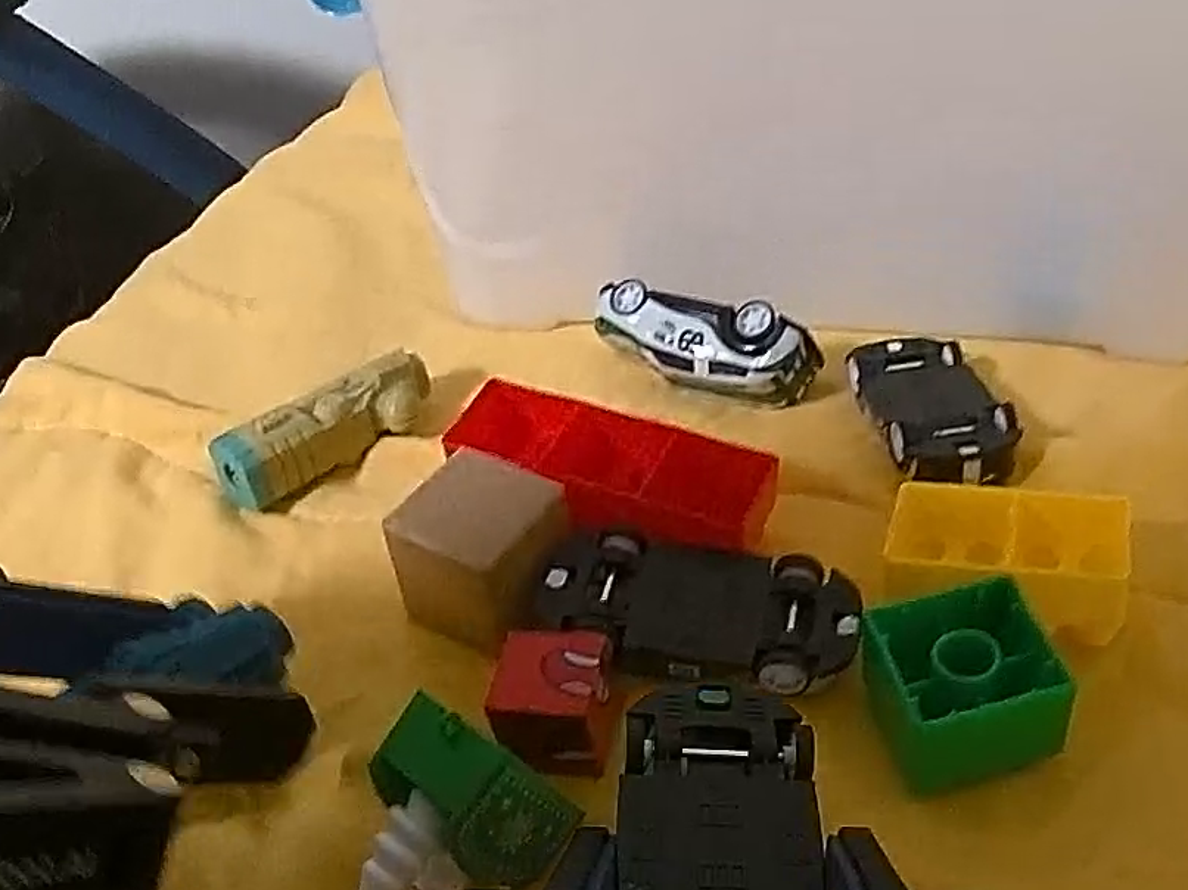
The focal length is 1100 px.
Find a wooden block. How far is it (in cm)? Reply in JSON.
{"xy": [469, 542], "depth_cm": 22.4}
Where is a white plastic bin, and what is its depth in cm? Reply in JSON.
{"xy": [862, 64], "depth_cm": 25.2}
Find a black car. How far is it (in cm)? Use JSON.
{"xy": [936, 416], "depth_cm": 26.2}
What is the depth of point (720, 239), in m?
0.30
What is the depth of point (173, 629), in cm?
19.7
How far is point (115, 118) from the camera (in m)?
0.64
